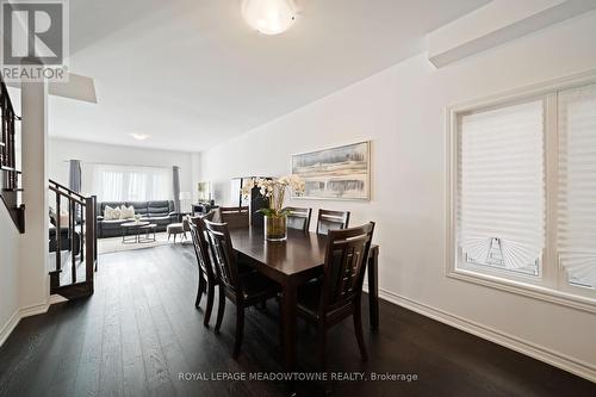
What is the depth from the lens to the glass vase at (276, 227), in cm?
222.9
